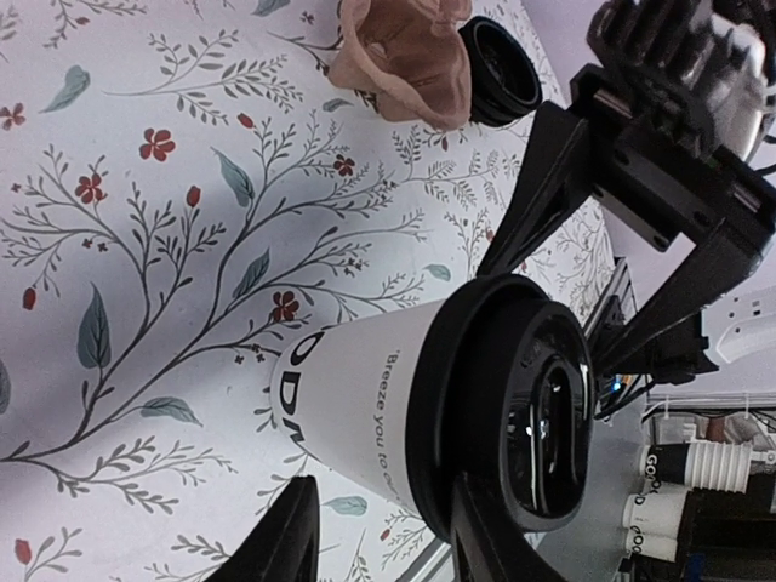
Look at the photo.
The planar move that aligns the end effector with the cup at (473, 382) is 2.1 cm right and 2.4 cm up.
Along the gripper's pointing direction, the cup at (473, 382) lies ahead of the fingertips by 1.6 cm.
